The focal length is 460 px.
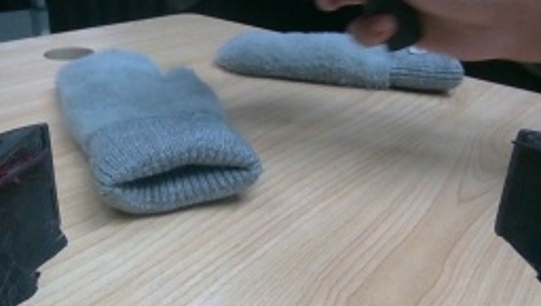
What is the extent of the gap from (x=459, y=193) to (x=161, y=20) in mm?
494

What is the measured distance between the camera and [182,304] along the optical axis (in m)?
0.176

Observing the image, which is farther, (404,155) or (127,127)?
(404,155)

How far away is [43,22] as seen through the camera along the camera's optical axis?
1.427 meters

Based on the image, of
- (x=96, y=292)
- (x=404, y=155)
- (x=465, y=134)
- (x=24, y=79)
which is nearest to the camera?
(x=96, y=292)

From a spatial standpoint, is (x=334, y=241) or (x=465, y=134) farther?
(x=465, y=134)

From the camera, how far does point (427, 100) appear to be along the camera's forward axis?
404 mm

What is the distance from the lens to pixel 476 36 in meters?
0.246

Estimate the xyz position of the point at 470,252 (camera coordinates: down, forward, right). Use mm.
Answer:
(45, 220, 91)

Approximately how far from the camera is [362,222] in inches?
9.20

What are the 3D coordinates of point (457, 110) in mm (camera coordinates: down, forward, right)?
(-35, 385, 151)

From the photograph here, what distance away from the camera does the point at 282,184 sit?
260 mm

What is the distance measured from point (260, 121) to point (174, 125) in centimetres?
10.7

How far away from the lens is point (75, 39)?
50.9 centimetres

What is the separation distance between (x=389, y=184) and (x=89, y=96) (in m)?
0.192

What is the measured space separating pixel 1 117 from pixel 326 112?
0.785ft

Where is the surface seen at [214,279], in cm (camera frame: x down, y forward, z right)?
(5.2, 18.9, -2.3)

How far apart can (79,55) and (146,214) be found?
29.1 cm

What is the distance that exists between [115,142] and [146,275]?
0.236ft

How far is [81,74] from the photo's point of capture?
0.314 m

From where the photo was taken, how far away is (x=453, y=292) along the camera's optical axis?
0.195 metres

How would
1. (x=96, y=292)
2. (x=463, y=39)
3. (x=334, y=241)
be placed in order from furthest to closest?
(x=463, y=39) > (x=334, y=241) > (x=96, y=292)

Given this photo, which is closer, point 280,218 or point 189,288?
point 189,288
